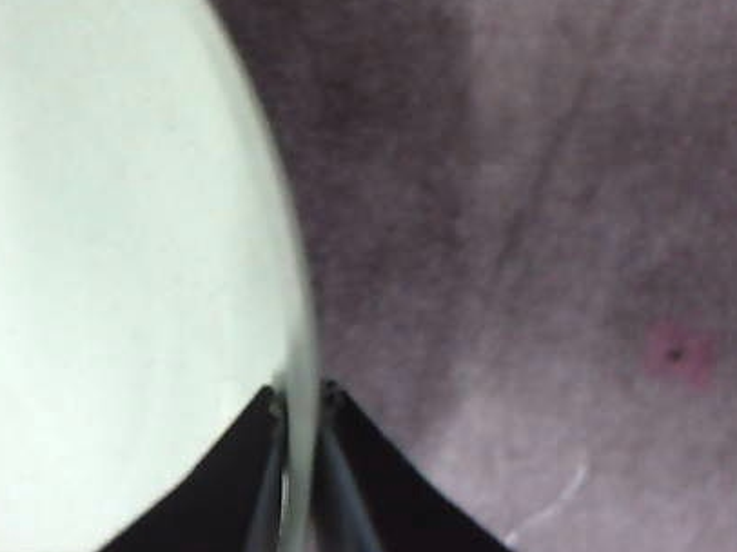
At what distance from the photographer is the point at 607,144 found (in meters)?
0.132

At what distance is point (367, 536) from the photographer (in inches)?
3.42

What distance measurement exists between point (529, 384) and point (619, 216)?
0.032 metres

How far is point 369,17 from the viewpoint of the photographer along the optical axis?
0.138m

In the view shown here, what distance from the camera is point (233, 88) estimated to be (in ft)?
0.466

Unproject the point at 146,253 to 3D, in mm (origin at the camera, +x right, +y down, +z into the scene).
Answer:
(-41, -4, 149)

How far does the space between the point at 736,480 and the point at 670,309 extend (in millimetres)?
29

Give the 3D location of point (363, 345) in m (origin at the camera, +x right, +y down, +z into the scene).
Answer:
(-0.001, 0.013, 0.150)

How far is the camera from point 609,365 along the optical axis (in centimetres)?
13.8

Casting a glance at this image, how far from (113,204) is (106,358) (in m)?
0.031

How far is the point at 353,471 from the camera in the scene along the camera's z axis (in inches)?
3.98

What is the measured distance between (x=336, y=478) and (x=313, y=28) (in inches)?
3.12

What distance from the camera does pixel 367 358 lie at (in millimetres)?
150

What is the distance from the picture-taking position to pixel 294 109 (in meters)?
0.145

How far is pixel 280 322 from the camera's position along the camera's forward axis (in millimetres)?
141

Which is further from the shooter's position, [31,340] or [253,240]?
[31,340]

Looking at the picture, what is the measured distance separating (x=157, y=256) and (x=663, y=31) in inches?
3.65

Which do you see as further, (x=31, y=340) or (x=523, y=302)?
(x=31, y=340)

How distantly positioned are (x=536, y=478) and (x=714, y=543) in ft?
0.095

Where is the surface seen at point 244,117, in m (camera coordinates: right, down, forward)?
(-0.022, -0.028, 0.142)
